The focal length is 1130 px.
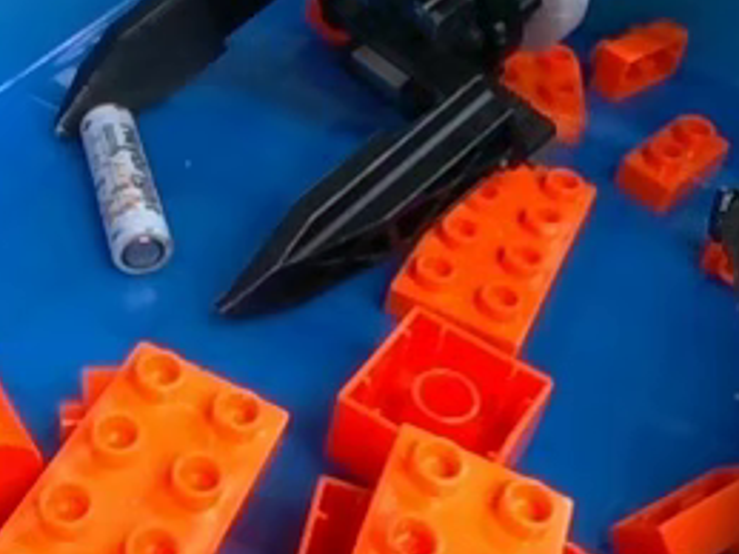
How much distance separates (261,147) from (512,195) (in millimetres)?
63

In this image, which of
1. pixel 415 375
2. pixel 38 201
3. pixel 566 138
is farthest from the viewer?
pixel 566 138

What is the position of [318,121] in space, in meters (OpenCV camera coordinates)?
(-0.014, -0.040, 0.291)

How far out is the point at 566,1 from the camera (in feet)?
0.845

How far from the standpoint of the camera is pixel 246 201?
0.876 feet

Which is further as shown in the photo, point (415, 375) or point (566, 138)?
point (566, 138)

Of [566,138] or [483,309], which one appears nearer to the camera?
[483,309]

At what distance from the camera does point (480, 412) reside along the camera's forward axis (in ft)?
0.718

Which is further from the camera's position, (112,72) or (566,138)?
(566,138)

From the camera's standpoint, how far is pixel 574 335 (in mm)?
257

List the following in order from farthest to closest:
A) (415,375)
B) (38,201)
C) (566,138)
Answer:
(566,138) > (38,201) > (415,375)

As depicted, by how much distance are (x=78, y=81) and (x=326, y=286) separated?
8.1 cm

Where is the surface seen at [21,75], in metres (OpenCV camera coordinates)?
(-0.091, -0.052, 0.283)

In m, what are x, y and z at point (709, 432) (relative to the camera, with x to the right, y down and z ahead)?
(0.068, 0.031, 0.244)

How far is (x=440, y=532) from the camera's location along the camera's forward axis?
184 millimetres

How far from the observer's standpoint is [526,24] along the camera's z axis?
26.3cm

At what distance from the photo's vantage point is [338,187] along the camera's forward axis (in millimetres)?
243

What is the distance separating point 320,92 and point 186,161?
0.151ft

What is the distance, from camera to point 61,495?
0.184m

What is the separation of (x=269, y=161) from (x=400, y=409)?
8.5 cm

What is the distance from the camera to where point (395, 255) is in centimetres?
26.1

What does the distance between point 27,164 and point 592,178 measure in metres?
0.142

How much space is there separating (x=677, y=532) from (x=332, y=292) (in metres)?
0.086
